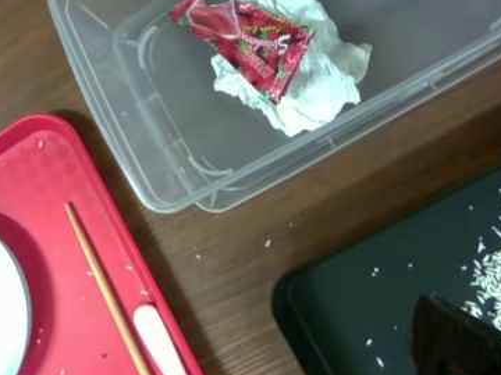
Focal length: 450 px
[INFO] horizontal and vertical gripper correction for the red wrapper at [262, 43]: right by 5 cm and up by 1 cm
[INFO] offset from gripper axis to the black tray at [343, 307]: right by 11 cm and down by 17 cm
